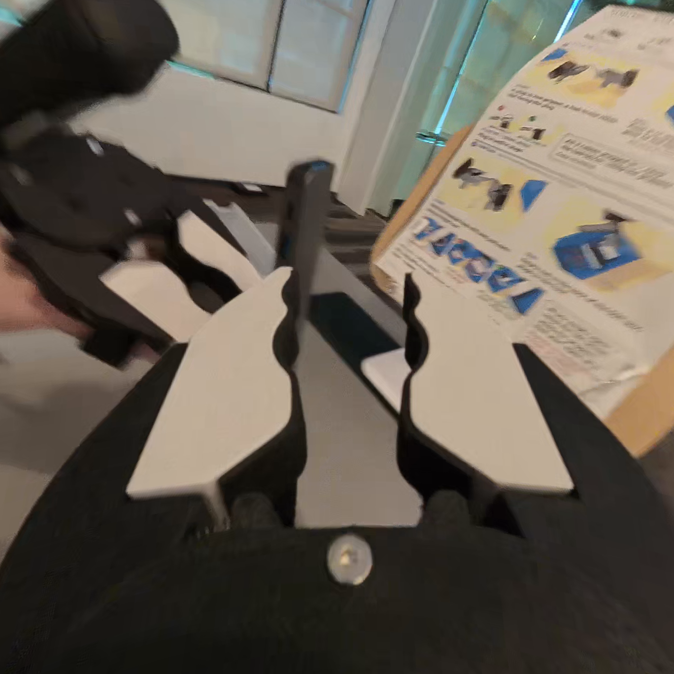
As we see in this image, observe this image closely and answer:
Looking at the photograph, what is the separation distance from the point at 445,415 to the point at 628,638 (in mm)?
37

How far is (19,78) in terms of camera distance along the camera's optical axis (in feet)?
0.416

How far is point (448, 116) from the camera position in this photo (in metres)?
3.970

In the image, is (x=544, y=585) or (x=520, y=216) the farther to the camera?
(x=520, y=216)

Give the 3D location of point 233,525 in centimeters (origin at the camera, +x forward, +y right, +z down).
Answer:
(6.3, -1.5, 2.8)

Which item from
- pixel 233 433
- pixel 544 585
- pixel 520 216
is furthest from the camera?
pixel 520 216

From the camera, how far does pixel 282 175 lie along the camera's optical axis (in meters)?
3.230

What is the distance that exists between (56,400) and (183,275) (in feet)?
0.825

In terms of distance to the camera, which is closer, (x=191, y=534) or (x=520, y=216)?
(x=191, y=534)

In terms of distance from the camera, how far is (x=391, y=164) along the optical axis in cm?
350.4

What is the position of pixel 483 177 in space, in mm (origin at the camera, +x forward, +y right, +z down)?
(401, 166, -181)

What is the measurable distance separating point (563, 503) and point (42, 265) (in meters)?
0.186

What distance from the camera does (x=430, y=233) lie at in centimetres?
43.7

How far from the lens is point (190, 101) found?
2482 millimetres

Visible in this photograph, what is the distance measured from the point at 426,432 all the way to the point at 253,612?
1.50 inches

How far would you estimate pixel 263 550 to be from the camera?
0.056m

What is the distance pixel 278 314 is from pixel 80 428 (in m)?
0.343

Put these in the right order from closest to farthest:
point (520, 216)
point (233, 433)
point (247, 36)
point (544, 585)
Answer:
point (544, 585)
point (233, 433)
point (520, 216)
point (247, 36)

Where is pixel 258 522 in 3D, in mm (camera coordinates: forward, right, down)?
(62, -11, 27)

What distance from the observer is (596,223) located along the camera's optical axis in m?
0.329

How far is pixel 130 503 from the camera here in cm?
6.6

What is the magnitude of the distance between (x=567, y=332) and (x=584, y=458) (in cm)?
32.0

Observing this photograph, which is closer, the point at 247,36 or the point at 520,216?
the point at 520,216
